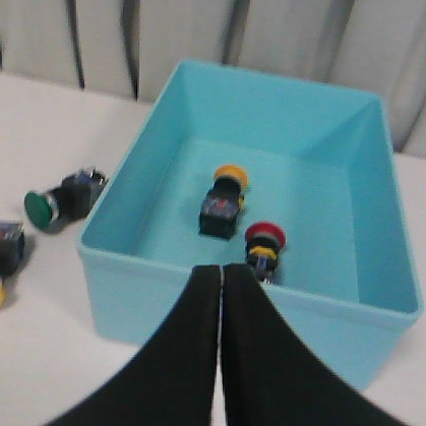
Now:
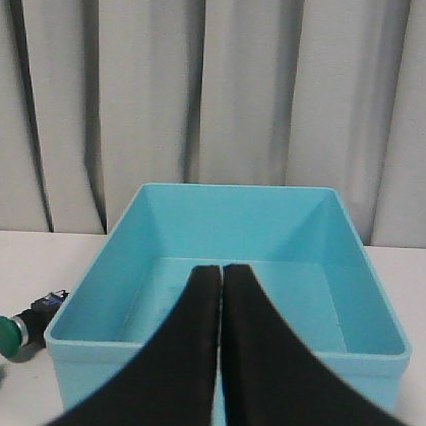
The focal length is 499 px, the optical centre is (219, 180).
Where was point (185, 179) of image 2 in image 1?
[225, 56]
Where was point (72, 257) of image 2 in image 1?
[102, 123]
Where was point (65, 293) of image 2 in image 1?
[95, 172]
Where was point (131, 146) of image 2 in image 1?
[171, 15]
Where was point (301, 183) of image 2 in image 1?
[346, 82]
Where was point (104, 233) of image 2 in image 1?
[135, 99]
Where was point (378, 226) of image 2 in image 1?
[416, 134]
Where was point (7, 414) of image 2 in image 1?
[38, 282]
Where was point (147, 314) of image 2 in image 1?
[171, 200]
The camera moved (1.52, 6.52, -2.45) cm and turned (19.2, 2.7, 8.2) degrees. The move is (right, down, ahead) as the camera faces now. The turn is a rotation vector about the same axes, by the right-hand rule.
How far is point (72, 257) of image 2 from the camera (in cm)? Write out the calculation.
In image 1: (102, 123)
Lens distortion: small
Corrected for the turn = (102, 123) rotated by (-19.2, -2.7, -8.2) degrees = (79, 312)
Shift in y = 312 − 257 = 55 px
Pixels from centre = 312 − 180 = 132 px
Depth = (focal length × move down − pixels from centre × move ahead) ÷ shift = (499 × 6.52 − 132 × (-2.45)) ÷ 55 = (3253.48 − (-323.4)) ÷ 55 = 3576.88 ÷ 55 = 65.0 cm
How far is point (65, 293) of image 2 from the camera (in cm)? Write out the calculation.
In image 1: (95, 172)
Lens distortion: small
Corrected for the turn = (95, 172) rotated by (-19.2, -2.7, -8.2) degrees = (74, 367)
Shift in y = 367 − 293 = 74 px
Pixels from centre = 367 − 180 = 187 px
Depth = (focal length × move down − pixels from centre × move ahead) ÷ shift = (499 × 6.52 − 187 × (-2.45)) ÷ 74 = (3253.48 − (-458.15)) ÷ 74 = 3711.63 ÷ 74 = 50.2 cm
